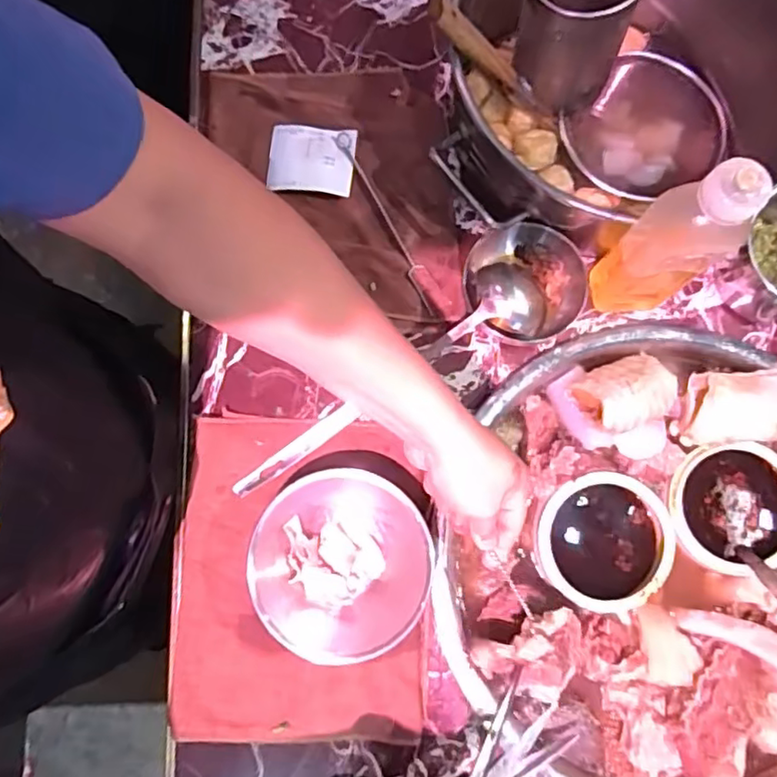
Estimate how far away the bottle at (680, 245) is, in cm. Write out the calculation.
Endpoints: (590, 300), (771, 179)
Physical span ≈ 18.1 cm
Span in pixels = sqrt((771 - 590)^2 + (300 - 179)^2) = 218 px
Focal length ≈ 620 px
Depth = focal length * physical span / span in pixels = 620 * 18.1 / 218 = 51.5 cm
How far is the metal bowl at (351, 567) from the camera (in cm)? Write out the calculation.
Endpoints: (340, 468), (340, 666)
Physical span ≈ 17.3 cm
Span in pixels = 666 - 468 = 198 px
Depth = focal length * physical span / span in pixels = 620 * 17.3 / 198 = 54.2 cm
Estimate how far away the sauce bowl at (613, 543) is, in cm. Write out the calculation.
Endpoints: (605, 471), (605, 614)
Physical span ≈ 13.6 cm
Span in pixels = 614 - 471 = 143 px
Depth = focal length * physical span / span in pixels = 620 * 13.6 / 143 = 59.0 cm
